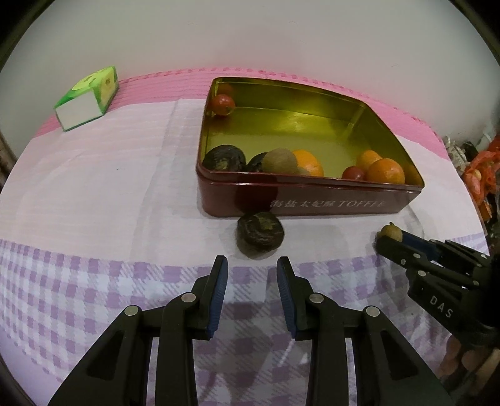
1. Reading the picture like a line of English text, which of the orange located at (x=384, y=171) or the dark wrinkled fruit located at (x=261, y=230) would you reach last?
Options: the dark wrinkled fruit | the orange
the orange
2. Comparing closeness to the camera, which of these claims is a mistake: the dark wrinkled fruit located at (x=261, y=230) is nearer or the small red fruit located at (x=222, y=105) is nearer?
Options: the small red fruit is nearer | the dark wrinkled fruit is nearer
the small red fruit is nearer
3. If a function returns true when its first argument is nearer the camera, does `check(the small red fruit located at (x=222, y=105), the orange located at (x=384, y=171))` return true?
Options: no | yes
no
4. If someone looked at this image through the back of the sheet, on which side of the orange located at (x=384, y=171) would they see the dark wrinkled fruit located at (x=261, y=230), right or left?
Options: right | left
right
